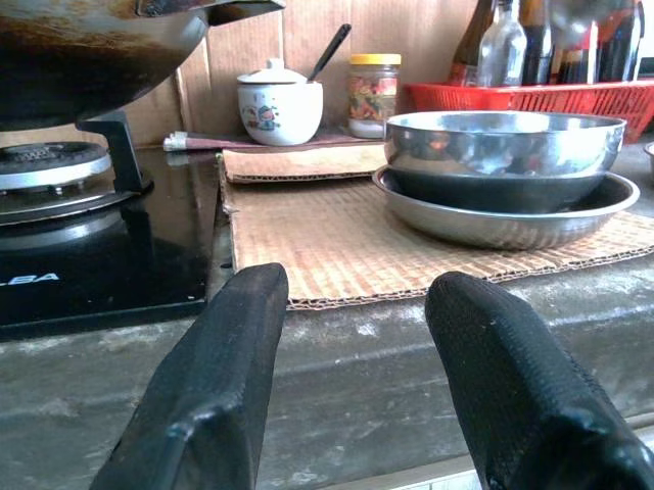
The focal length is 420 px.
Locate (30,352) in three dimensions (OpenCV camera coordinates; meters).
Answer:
(-0.122, 0.044, 0.170)

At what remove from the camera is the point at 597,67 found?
55.5 centimetres

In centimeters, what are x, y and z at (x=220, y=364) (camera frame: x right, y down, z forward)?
(-1.6, 1.8, 6.1)

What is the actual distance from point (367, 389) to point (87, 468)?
0.368 ft

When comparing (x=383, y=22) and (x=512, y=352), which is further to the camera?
(x=383, y=22)

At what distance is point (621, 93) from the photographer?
0.526 m

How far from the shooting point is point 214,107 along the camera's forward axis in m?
0.634

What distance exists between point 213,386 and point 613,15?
702 mm

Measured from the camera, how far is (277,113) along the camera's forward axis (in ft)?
1.782

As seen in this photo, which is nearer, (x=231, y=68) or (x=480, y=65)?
(x=480, y=65)

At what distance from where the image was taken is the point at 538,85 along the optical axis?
1.793ft

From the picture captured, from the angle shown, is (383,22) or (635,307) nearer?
(635,307)

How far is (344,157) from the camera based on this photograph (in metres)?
0.447

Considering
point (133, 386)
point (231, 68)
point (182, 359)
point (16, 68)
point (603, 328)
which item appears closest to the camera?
point (182, 359)

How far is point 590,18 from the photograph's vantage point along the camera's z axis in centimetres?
53.4

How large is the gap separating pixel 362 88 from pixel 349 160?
20.9 cm

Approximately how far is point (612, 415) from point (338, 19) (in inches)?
26.76

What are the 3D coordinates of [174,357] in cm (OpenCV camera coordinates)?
(-2.4, 1.7, 6.5)

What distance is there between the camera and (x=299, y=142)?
0.578 metres

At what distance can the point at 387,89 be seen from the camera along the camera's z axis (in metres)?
0.593

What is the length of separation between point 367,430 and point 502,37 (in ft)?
1.665

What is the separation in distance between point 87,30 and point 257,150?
30.4 cm

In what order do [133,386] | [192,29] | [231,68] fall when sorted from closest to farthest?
[133,386]
[192,29]
[231,68]
